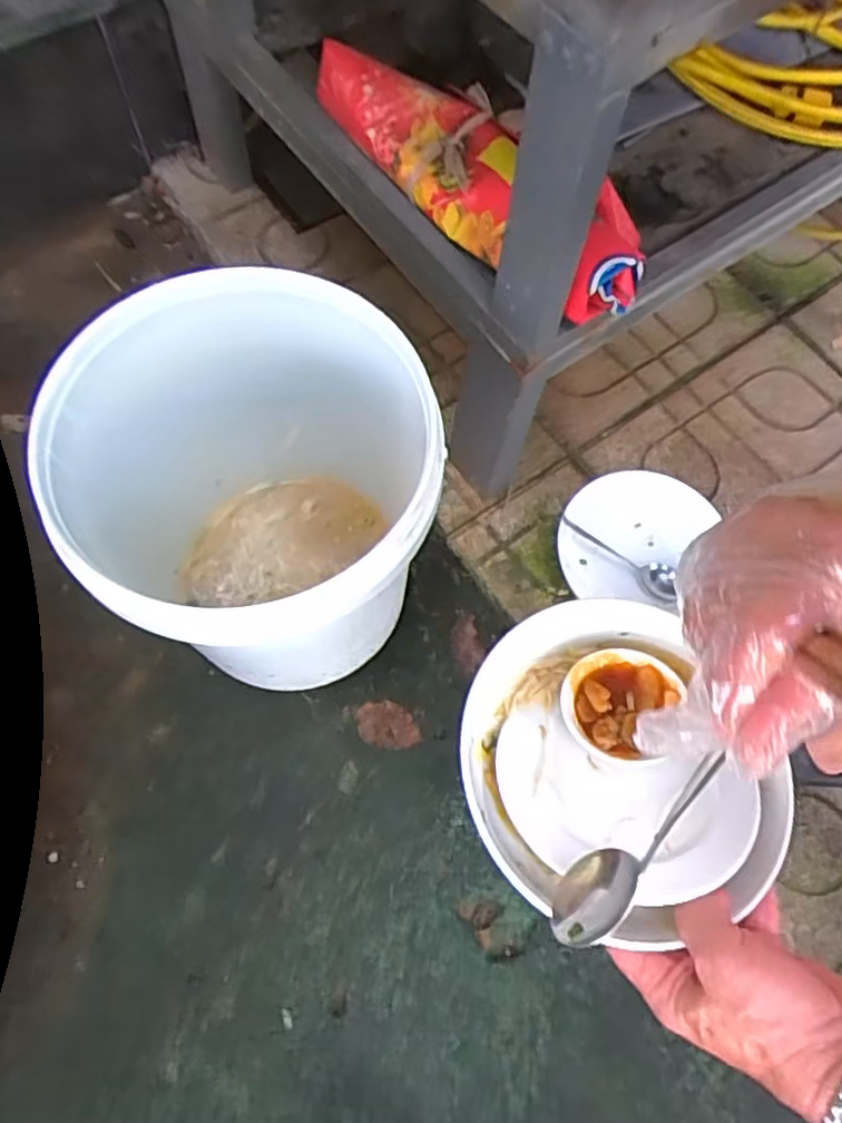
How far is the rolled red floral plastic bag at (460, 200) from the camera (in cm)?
66.3
